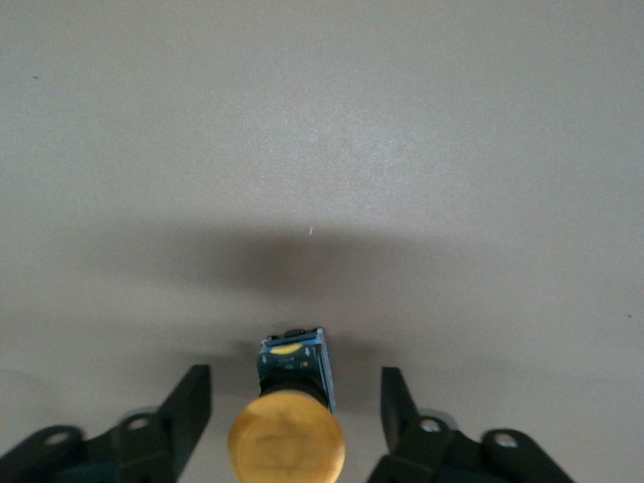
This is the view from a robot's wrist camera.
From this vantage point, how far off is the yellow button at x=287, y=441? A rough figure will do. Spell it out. Twelve centimetres.
